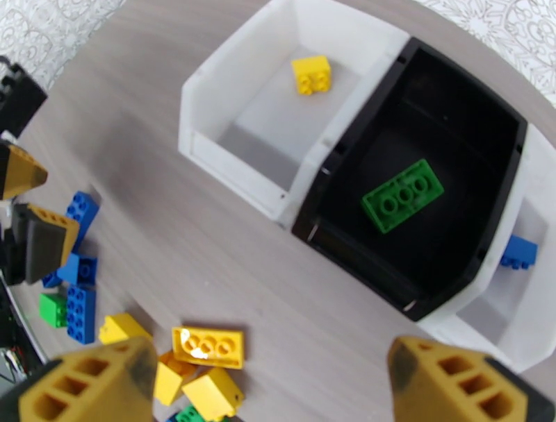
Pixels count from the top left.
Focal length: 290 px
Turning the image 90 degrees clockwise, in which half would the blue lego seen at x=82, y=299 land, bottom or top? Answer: top
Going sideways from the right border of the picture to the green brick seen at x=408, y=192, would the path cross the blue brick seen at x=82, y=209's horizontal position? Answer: no
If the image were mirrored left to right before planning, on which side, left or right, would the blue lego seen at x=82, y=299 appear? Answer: right
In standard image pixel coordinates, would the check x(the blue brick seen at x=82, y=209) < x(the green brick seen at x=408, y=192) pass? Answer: yes
